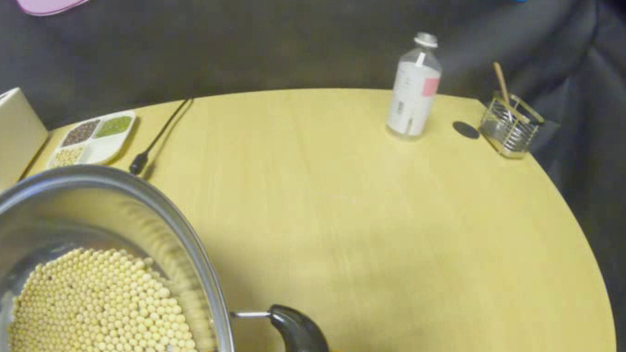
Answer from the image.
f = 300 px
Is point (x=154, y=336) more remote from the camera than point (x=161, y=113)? No.
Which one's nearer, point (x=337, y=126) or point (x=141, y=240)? Point (x=141, y=240).
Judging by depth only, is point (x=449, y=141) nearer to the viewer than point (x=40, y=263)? No.
